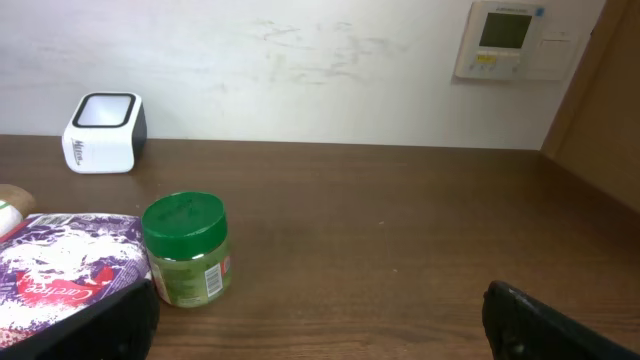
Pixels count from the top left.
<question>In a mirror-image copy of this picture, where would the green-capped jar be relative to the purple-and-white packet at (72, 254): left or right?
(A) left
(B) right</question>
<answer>A</answer>
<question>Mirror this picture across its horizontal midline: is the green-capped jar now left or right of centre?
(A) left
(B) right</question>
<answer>A</answer>
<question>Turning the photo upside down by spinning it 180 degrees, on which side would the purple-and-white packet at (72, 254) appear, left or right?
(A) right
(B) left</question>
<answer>A</answer>
